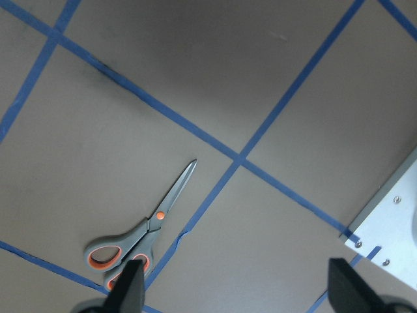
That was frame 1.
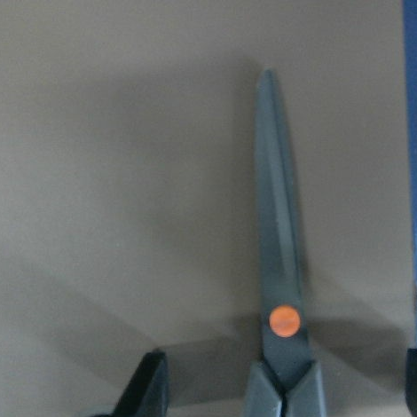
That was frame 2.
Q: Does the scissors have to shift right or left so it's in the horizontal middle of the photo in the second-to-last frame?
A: right
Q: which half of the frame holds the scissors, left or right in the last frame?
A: right
